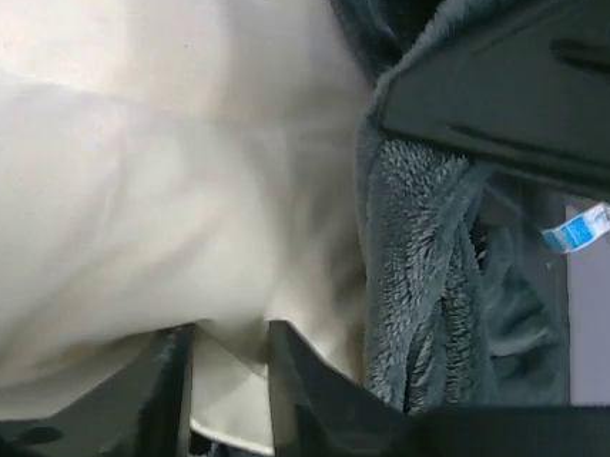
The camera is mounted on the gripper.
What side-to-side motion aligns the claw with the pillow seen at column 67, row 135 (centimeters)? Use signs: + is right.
-5.0
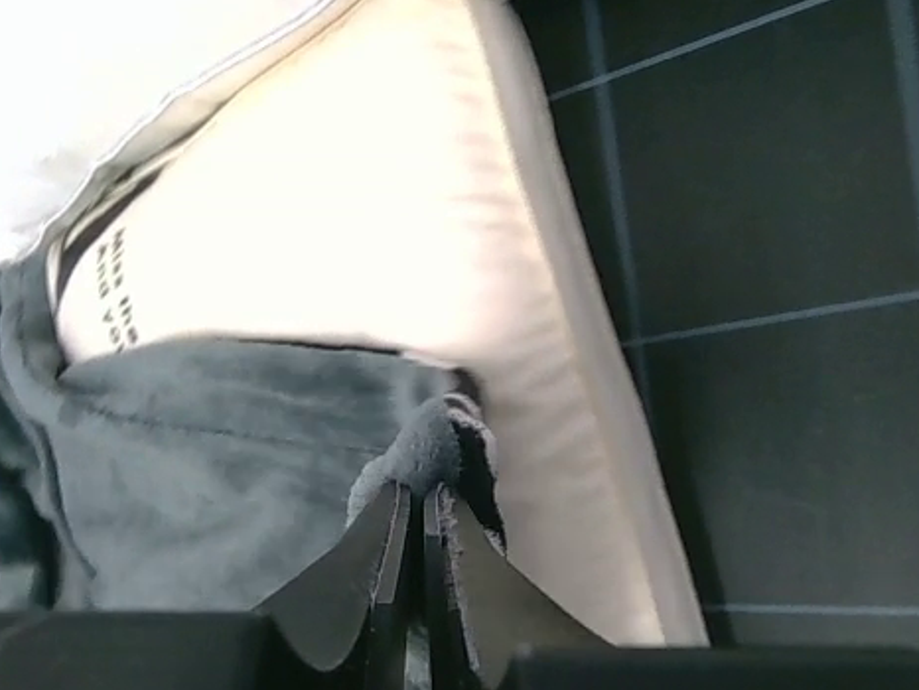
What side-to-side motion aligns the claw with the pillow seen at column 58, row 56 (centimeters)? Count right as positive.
-13.9
